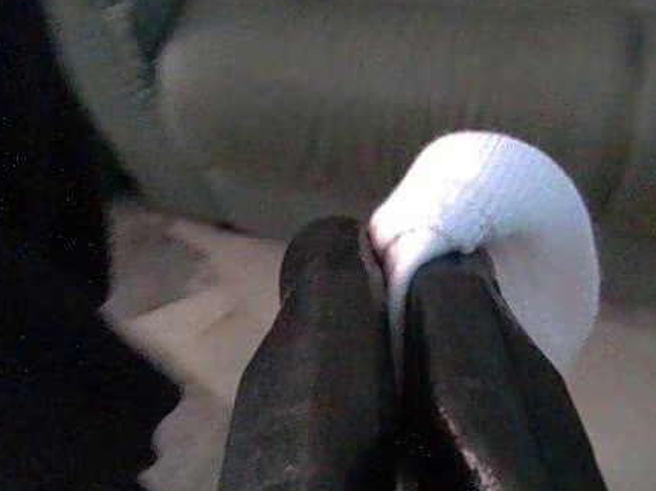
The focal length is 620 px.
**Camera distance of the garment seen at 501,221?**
Around 3.4 in.

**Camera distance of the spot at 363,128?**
Around 26.2 in.

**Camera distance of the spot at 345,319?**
Around 2.6 in.

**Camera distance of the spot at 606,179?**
Around 24.3 in.

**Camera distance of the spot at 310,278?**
Around 2.9 in.

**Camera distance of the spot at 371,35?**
Around 26.7 in.

